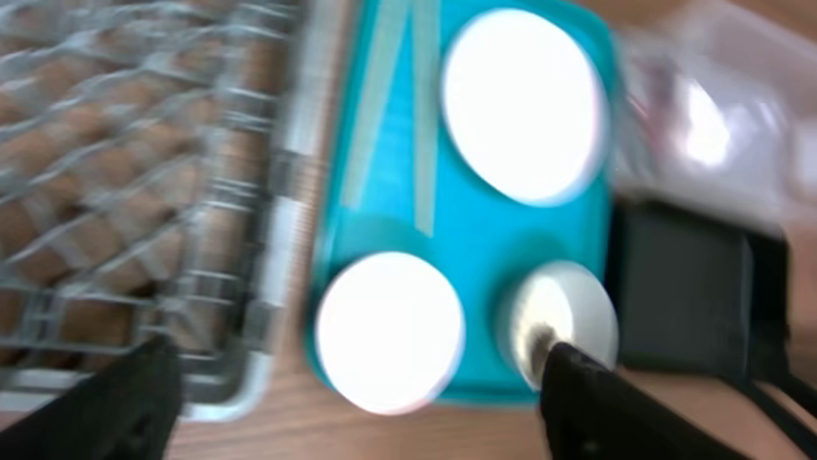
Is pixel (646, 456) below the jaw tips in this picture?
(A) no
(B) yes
(B)
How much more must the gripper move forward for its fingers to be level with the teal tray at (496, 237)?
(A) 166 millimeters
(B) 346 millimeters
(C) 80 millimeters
(B)
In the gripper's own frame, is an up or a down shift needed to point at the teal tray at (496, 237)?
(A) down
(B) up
(A)
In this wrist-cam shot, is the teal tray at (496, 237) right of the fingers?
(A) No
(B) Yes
(B)
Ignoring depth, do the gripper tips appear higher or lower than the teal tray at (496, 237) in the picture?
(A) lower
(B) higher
(A)
